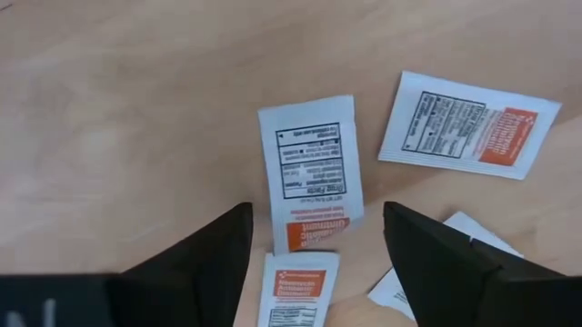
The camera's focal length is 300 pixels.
Relative to the gripper, the white packet @ (466, 127) is on the right.
From the wrist cam's viewpoint, getting the tool on the orange-printed packet @ (300, 273) means going down.
